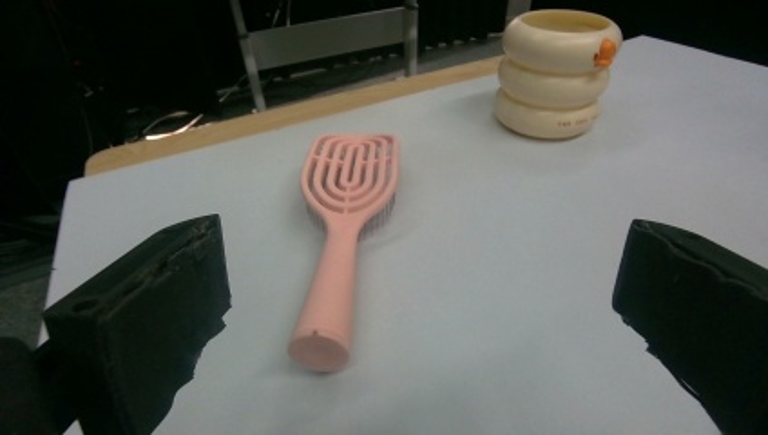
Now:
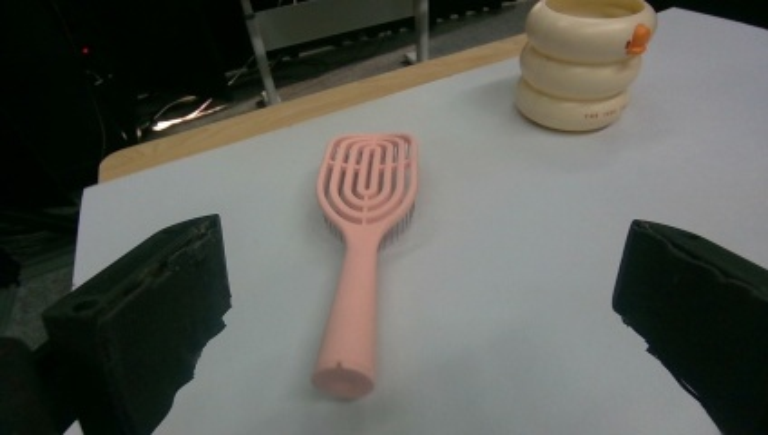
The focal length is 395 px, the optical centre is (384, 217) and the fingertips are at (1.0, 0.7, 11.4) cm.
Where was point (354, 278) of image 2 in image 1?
[333, 259]
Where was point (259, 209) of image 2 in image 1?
[245, 203]
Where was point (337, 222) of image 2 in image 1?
[320, 211]
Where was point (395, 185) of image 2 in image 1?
[377, 179]
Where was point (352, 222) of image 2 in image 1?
[334, 211]
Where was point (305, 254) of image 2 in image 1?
[287, 243]
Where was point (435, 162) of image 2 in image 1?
[417, 163]
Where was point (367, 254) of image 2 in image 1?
[347, 240]
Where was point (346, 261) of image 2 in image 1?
[326, 247]
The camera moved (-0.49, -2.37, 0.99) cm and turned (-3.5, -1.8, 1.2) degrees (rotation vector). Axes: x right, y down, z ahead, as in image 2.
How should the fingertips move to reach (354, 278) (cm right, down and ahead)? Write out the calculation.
Same point in image 1: (333, 259)
Lens distortion: small
With the camera's turn undone = (333, 259) rotated by (3.5, 1.8, -1.2) degrees = (346, 236)
Disparity in y = 236 - 278 = -42 px
Pixels from centre = 236 - 217 = 19 px
Depth = (focal length * move down - pixels from centre * move ahead) / disparity = (395 * (-2.37) - 19 * 0.99) / (-42) = (-936.15 - 18.81) / (-42) = -954.96 / (-42) = 22.7 cm
Right of the camera = (x - centre x) * depth / focal length = (354 - 384) * 22.7 / 395 = -1.7 cm
Down from the camera = (y - centre y) * depth / focal length = (278 - 217) * 22.7 / 395 = 3.5 cm
Offset = (right, down, depth) - fingertips = (-1.7, 3.5, 22.7) - (1.0, 0.7, 11.4) = (-2.7, 2.8, 11.3) cm
Would closing now pinch that exact spot? no
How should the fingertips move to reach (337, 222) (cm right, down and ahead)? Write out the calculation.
Same point in image 1: (320, 211)
Lens distortion: small
With the camera's turn undone = (320, 211) rotated by (3.5, 1.8, -1.2) degrees = (332, 188)
Disparity in y = 188 - 222 = -34 px
Pixels from centre = 188 - 217 = -29 px
Depth = (focal length * move down - pixels from centre * move ahead) / disparity = (395 * (-2.37) - (-29) * 0.99) / (-34) = (-936.15 - (-28.71)) / (-34) = -907.44 / (-34) = 26.7 cm
Right of the camera = (x - centre x) * depth / focal length = (337 - 384) * 26.7 / 395 = -3.2 cm
Down from the camera = (y - centre y) * depth / focal length = (222 - 217) * 26.7 / 395 = 0.3 cm
Offset = (right, down, depth) - fingertips = (-3.2, 0.3, 26.7) - (1.0, 0.7, 11.4) = (-4.2, -0.4, 15.3) cm
Would closing now pinch that exact spot? no
